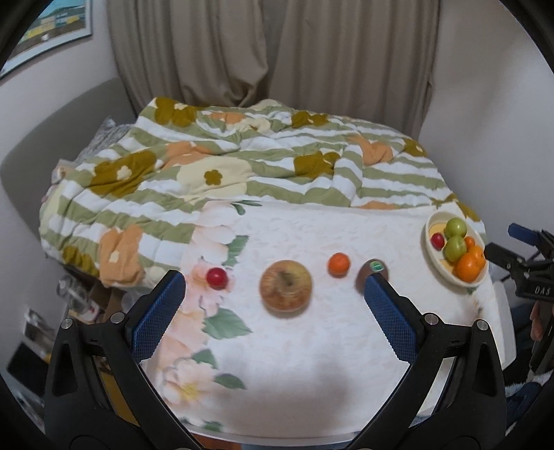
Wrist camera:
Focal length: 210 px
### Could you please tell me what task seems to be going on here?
Gathering fruit into a bowl

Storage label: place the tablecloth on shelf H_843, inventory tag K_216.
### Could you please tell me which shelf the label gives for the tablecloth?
Shelf H_843

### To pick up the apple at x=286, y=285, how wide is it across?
About 2.7 inches.

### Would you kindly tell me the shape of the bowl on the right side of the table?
Round

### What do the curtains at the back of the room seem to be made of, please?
The curtains seem to be made of fabric.

